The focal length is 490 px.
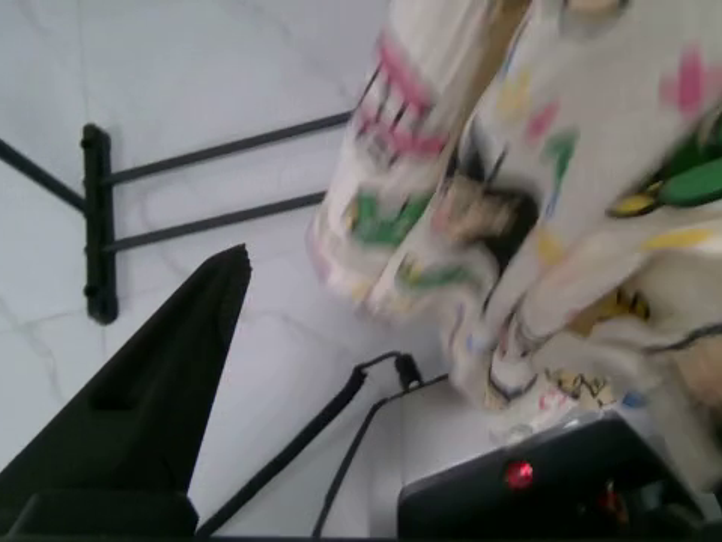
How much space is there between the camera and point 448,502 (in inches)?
19.29

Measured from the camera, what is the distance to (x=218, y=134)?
99.7 centimetres

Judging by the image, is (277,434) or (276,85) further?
(276,85)

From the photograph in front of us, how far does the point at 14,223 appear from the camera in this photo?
0.967m

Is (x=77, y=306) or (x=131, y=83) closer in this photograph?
(x=77, y=306)

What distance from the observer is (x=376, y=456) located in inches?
20.38

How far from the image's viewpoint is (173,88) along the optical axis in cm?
104.8

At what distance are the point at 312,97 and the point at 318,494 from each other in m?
0.745

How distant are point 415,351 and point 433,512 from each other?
33.0cm

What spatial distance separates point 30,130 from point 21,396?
549 mm

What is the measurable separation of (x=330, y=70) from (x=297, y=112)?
0.400 ft

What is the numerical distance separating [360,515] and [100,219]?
71.0cm

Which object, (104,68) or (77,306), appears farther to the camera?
(104,68)

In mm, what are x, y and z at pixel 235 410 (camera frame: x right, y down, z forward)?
(-199, 224, 797)

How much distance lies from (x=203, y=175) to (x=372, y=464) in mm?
667

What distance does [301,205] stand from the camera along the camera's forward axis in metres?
0.910

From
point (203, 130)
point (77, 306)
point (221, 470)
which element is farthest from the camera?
point (203, 130)

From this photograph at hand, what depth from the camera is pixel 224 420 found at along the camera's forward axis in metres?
0.793

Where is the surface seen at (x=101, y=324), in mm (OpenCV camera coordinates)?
(-444, 92, 869)

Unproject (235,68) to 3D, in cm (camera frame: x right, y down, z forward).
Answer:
(-26.3, -42.9, 105.2)

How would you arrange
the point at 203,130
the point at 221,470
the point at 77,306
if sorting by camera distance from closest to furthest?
the point at 221,470
the point at 77,306
the point at 203,130

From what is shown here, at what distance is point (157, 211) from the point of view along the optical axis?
0.942 meters

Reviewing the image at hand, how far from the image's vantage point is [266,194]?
93.3 cm
